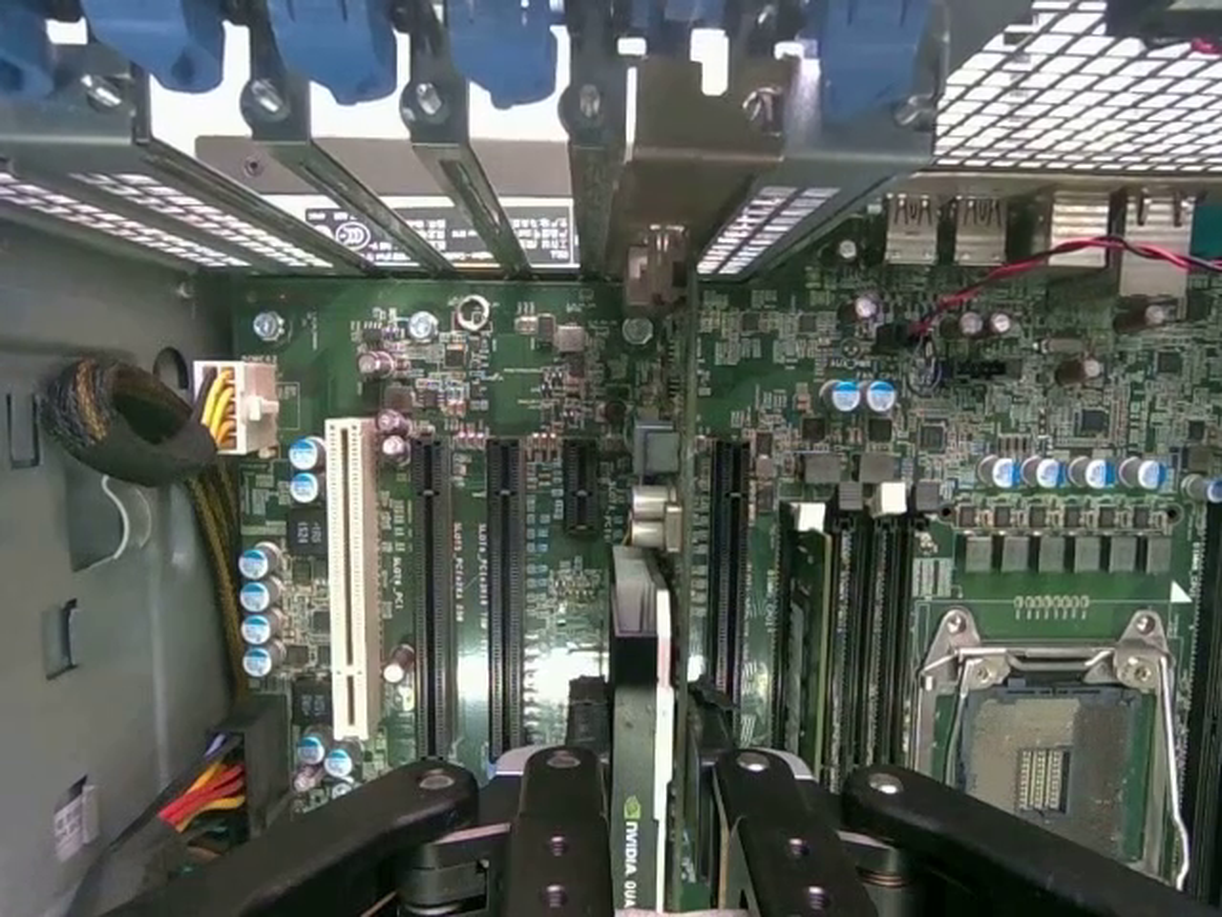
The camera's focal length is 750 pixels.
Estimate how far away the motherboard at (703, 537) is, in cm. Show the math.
Actual size ≈ 27.4 cm
Edge pixels: (241, 500), (1201, 578)
Size in pixels = √((1201 − 241)² + (578 − 500)²) = 963 px
Distance from the camera = focal length × actual size / size in pixels = 750 × 27.4 / 963 = 21.3 cm
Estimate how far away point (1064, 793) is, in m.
0.219
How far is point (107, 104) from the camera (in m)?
0.093
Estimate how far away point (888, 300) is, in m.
0.205
